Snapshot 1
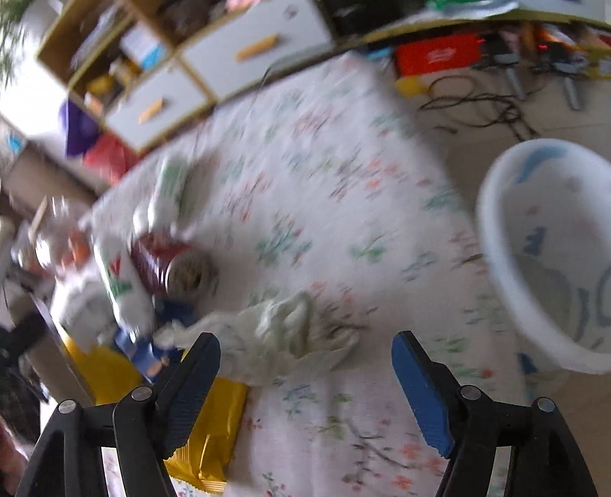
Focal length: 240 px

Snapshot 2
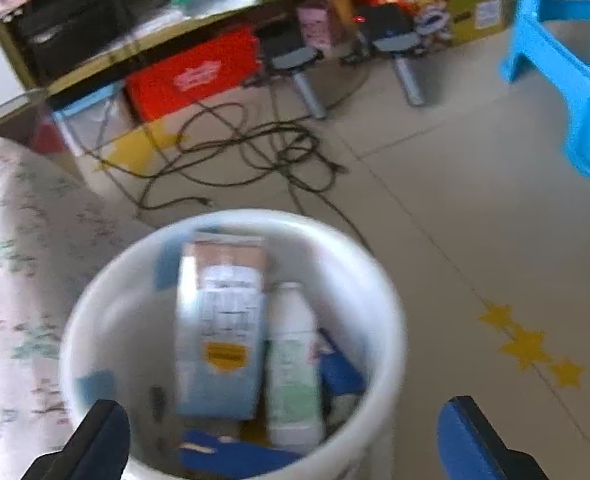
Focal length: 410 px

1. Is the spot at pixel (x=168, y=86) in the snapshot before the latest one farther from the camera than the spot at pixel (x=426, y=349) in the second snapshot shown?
Yes
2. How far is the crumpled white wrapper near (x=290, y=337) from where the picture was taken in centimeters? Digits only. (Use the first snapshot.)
14.7
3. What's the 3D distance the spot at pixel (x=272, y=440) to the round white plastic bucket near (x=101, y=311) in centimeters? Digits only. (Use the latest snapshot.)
13.7
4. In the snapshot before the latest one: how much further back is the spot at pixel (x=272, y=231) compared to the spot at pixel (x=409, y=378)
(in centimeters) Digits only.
11.5
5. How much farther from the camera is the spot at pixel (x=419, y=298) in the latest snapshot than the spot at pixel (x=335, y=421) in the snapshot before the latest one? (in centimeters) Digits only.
38.9
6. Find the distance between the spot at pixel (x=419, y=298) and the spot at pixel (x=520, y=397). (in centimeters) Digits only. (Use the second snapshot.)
17.3
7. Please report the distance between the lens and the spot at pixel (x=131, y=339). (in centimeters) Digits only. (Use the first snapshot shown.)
18.5
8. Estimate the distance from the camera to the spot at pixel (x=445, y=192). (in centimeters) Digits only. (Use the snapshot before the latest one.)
14.9
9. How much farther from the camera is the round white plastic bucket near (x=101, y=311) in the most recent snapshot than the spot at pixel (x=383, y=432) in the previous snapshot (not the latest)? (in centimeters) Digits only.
12.9
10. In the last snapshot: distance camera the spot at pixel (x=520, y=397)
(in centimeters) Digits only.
42.5
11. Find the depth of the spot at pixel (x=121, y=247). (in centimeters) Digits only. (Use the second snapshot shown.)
42.2
